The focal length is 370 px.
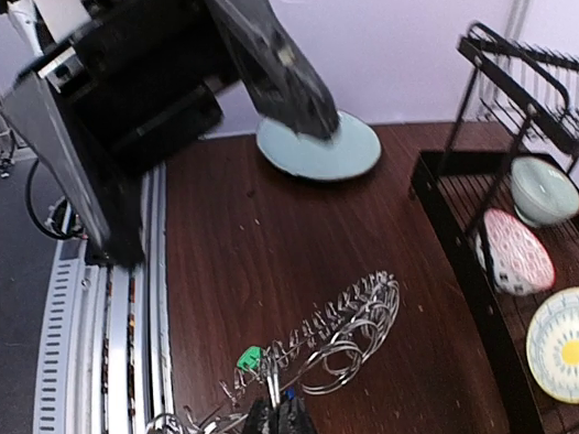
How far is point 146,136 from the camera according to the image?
14.4 cm

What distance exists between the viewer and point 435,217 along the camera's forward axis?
46.8 centimetres

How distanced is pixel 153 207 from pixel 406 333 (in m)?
0.366

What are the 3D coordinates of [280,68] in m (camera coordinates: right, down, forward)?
(-0.002, -0.040, 0.097)

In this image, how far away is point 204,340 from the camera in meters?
0.374

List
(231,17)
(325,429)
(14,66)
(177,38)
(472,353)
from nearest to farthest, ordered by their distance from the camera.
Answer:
(231,17) → (177,38) → (325,429) → (472,353) → (14,66)

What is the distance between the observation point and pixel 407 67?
26.03 inches

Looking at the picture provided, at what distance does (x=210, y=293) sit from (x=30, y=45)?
488 millimetres

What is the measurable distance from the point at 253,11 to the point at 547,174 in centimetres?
55.7

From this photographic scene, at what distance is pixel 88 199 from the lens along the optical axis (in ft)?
0.270

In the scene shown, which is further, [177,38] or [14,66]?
[14,66]

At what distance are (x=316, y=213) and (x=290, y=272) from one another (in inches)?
4.04

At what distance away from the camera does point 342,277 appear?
437 mm

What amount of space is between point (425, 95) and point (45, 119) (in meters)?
0.751

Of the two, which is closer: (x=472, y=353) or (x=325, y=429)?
(x=325, y=429)

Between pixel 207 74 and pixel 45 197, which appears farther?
pixel 45 197

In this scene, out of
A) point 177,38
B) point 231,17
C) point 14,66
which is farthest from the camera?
point 14,66

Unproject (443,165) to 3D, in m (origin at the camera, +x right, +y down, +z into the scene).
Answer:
(0.193, -0.063, 0.439)

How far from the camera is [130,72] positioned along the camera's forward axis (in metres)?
0.129

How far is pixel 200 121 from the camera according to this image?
0.152 metres

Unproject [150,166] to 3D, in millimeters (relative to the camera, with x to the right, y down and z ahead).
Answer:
(-60, -22, 152)

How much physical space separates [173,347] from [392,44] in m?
0.608

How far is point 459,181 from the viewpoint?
0.529 metres
